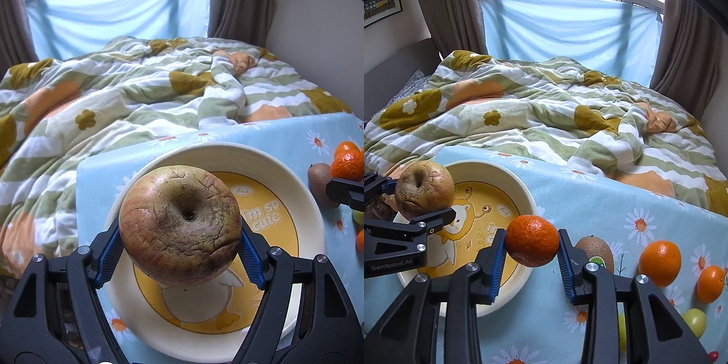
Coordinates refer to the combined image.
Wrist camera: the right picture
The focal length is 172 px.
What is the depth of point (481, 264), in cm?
8.2
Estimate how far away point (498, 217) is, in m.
0.212
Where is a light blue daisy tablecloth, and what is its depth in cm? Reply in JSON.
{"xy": [614, 196], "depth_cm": 22.4}
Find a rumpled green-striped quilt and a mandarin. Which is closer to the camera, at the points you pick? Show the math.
Rumpled green-striped quilt: pixel (530, 112), depth ≈ 57.3 cm
Mandarin: pixel (532, 241), depth ≈ 9.7 cm
Depths: 9.7 < 57.3
Answer: mandarin
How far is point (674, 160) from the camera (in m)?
0.472
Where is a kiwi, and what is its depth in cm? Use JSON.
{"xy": [595, 249], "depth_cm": 15.8}
